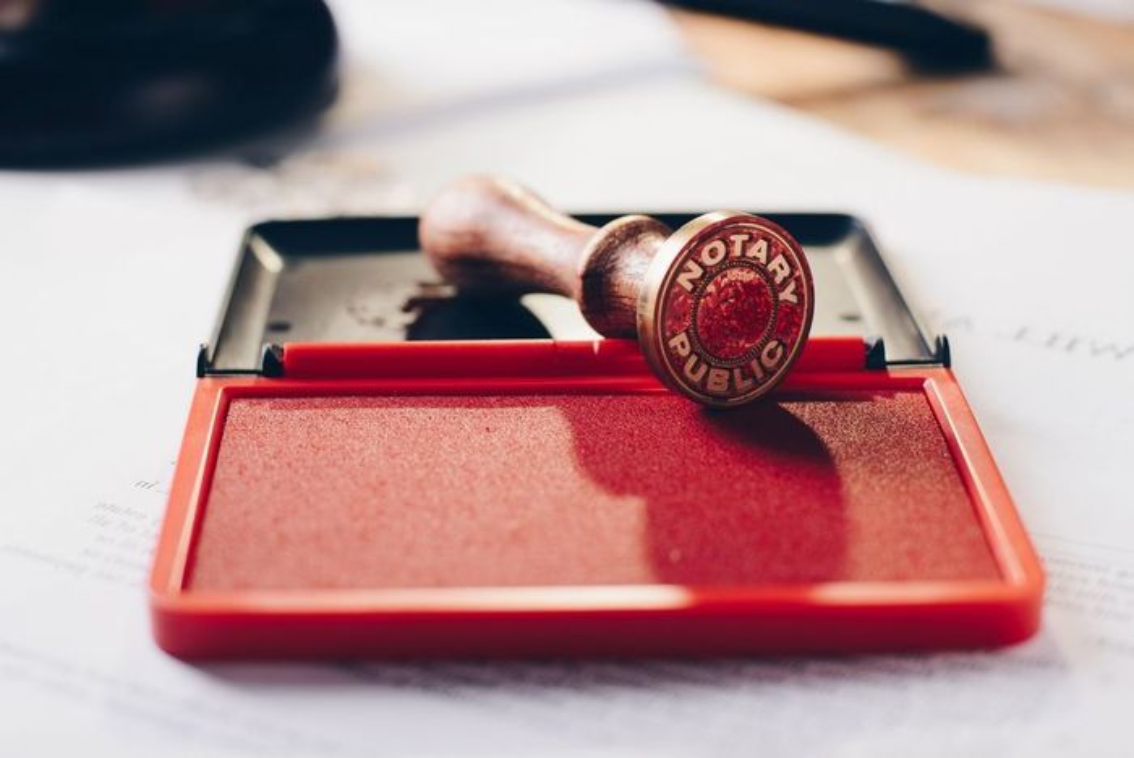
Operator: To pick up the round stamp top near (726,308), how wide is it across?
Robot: The estimated width of the round stamp top near (726,308) is 0.025 metres.
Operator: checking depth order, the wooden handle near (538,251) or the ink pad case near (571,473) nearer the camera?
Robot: Of the wooden handle near (538,251) and the ink pad case near (571,473), the shallower in depth is the ink pad case.
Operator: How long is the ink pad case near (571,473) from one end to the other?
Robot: Physically, the ink pad case near (571,473) is about 0.104 metres in length.
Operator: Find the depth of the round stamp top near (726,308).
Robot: In camera coordinates, the round stamp top near (726,308) has a depth of 0.232 metres.
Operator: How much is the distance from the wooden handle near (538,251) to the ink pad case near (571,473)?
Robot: Straight-line distance, the wooden handle near (538,251) to the ink pad case near (571,473): 0.048 metres.
